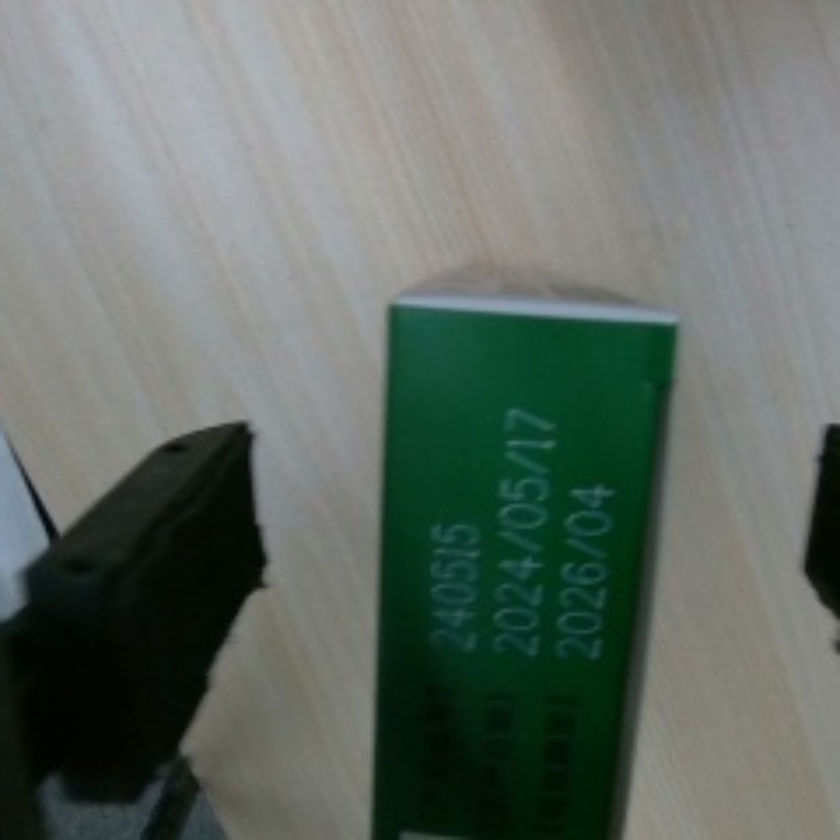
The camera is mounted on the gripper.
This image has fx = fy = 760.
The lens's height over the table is 21.2 centimeters.
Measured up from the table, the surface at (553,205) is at 0.0 centimeters.
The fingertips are 10.4 centimeters off the table.
